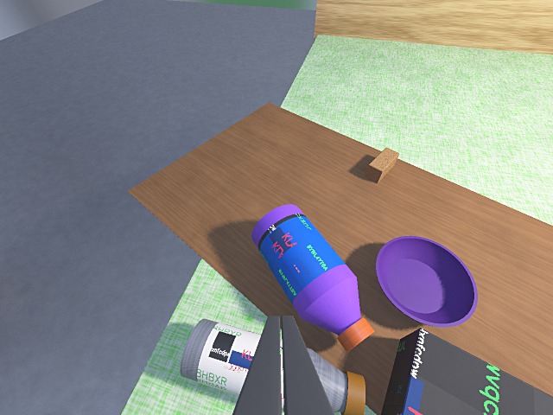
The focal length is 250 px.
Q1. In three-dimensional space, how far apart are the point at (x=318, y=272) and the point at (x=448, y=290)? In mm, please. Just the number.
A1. 154

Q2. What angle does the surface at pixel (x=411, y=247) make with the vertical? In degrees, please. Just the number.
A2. 37

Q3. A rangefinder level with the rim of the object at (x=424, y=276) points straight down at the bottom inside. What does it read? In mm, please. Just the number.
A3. 21

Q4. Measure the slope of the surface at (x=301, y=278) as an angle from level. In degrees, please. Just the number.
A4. 36

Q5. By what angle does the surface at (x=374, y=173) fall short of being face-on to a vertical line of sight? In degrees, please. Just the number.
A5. 89

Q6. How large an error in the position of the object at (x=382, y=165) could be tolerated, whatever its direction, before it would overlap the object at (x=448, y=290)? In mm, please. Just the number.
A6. 108

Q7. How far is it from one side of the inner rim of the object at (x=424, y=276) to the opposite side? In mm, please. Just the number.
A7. 90

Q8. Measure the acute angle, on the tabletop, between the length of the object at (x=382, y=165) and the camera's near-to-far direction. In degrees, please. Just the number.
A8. 44

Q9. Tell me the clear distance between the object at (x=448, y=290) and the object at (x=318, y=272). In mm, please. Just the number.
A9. 24

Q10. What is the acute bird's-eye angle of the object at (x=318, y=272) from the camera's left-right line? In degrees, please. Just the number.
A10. 59

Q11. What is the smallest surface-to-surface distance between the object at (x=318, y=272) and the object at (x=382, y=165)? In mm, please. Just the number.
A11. 140

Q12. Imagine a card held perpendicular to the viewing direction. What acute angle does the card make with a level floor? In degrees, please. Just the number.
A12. 38

